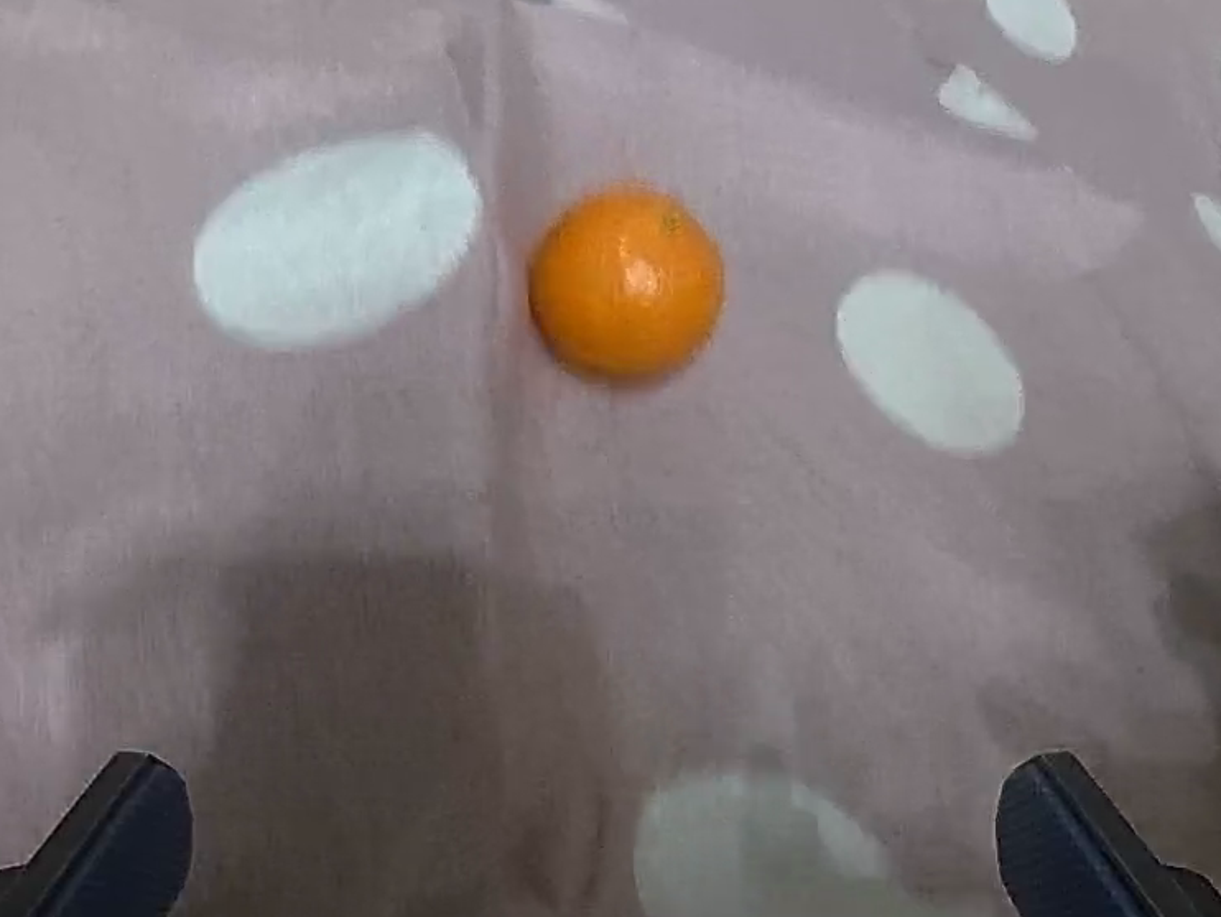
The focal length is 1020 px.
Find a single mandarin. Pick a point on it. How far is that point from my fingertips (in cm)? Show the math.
Where the fingertips would meet: at (595, 733), depth ≈ 13.1 cm
Single mandarin: at (624, 280), depth ≈ 22.4 cm
Ahead = object depth − fingertip depth = 22.4 − 13.1 = 9.3 cm
Right of the fingertips ≈ 0.6 cm
Down from the fingertips ≈ -7.7 cm
Straight-line distance = √(ahead² + right² + down²) = √(9.3² + 0.6² + (-7.7)²) = 12.1 cm
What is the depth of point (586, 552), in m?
0.213
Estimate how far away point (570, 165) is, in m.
0.283
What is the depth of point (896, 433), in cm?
27.5
